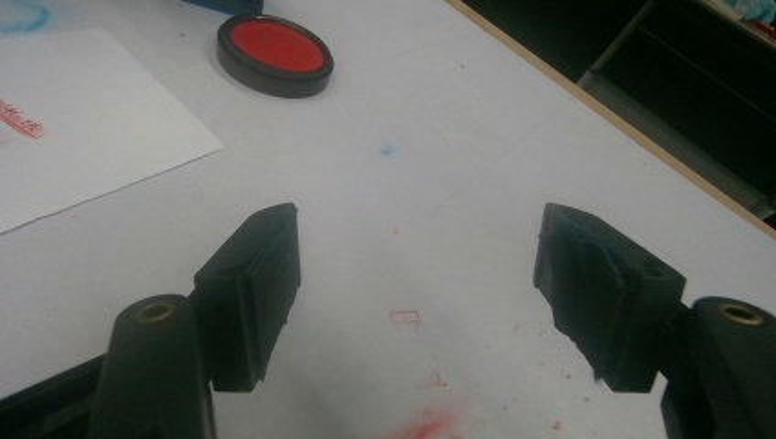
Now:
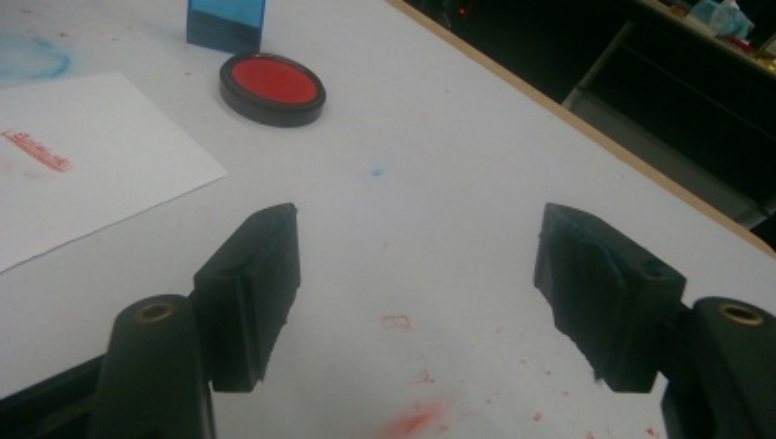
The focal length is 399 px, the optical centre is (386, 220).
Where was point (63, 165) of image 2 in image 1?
[36, 131]
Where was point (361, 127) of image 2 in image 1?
[371, 100]
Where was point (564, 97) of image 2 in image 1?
[577, 80]
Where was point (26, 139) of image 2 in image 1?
out of view
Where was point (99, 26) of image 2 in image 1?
out of view
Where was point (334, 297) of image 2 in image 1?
[338, 288]
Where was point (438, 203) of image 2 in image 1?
[452, 187]
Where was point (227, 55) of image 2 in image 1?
[226, 16]
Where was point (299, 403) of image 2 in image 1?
[297, 408]
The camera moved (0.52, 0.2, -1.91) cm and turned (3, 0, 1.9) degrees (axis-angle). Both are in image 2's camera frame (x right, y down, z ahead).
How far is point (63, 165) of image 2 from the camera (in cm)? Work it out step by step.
Match in image 1: (36, 131)
Lens distortion: small
With the camera's turn undone = (36, 131) rotated by (-3, 0, -1.9) degrees = (37, 164)
Disparity in x = 37 - 63 = -26 px
Pixels from centre = 37 - 386 = -349 px
Depth = (focal length * move right - pixels from centre * move ahead) / disparity = (399 * 0.52 - (-349) * (-1.91)) / (-26) = (207.48 - 666.59) / (-26) = -459.11 / (-26) = 17.7 cm
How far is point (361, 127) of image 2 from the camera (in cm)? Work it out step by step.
Match in image 1: (371, 100)
Lens distortion: small
With the camera's turn undone = (371, 100) rotated by (-3, 0, -1.9) degrees = (368, 123)
Disparity in x = 368 - 361 = 7 px, too small to triangulate
Estimated depth ≈ 28.5 cm
